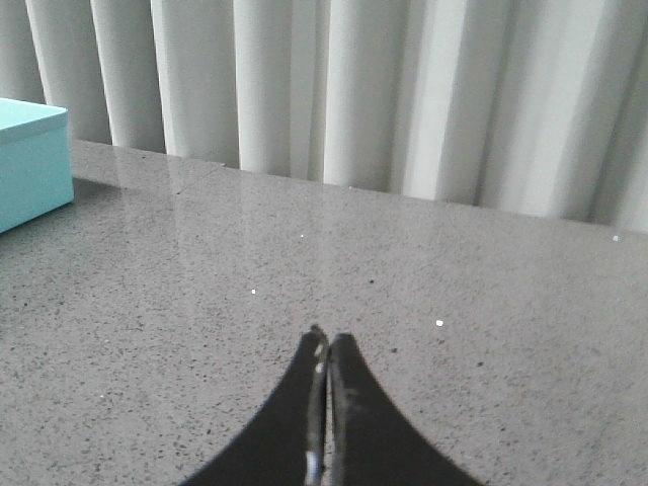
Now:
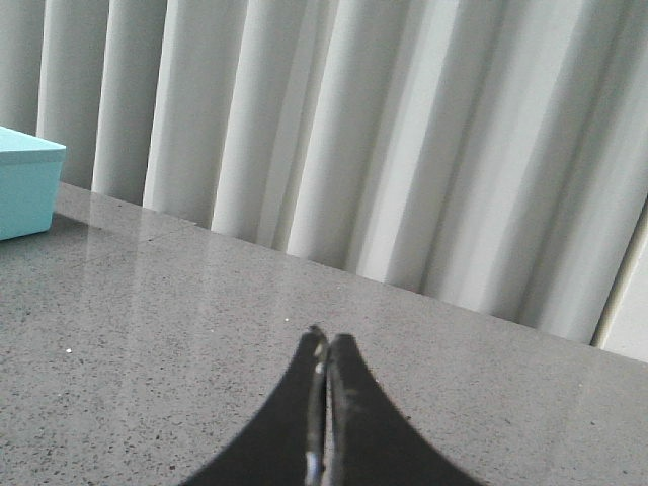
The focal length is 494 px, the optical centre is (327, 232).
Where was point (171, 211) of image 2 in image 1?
[197, 153]
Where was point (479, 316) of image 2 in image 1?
[547, 222]
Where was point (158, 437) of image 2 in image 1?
[209, 431]
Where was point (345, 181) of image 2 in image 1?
[377, 91]
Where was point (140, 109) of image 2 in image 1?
[140, 47]
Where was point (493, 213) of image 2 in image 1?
[555, 100]
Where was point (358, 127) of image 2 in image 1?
[383, 23]
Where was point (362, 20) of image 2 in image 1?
out of view
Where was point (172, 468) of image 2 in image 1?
hidden
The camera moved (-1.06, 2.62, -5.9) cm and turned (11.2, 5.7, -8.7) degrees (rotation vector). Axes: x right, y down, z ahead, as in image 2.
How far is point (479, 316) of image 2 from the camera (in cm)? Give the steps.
In image 1: (547, 222)
Lens distortion: small
Without the rotation = (547, 222) rotated by (-11.2, -5.7, 8.7) degrees = (486, 347)
Shift in y = 347 - 316 = 31 px
Pixels from centre = 347 - 232 = 115 px
Depth = (focal length * move down - pixels from centre * move ahead) / shift = (494 * 2.62 - 115 * (-5.9)) / 31 = (1294.28 - (-678.5)) / 31 = 1972.78 / 31 = 63.6 cm
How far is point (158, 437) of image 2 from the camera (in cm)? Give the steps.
In image 1: (209, 431)
Lens distortion: small
Without the rotation = (209, 431) rotated by (-11.2, -5.7, 8.7) degrees = (99, 536)
Shift in y = 536 - 437 = 99 px
Pixels from centre = 536 - 232 = 304 px
Depth = (focal length * move down - pixels from centre * move ahead) / shift = (494 * 2.62 - 304 * (-5.9)) / 99 = (1294.28 - (-1793.6)) / 99 = 3087.88 / 99 = 31.2 cm
